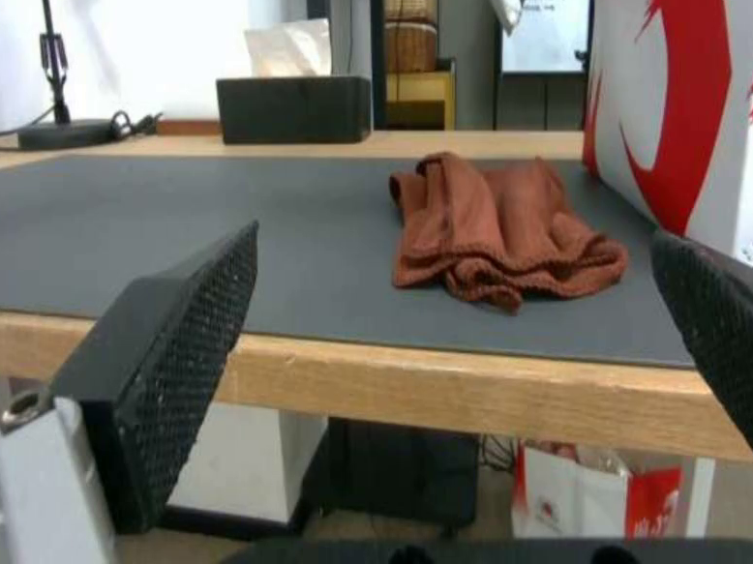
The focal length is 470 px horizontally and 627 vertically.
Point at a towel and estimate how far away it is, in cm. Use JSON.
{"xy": [496, 233], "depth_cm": 27.2}
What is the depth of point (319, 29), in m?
0.755
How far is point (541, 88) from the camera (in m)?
2.512
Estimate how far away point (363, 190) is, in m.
0.481
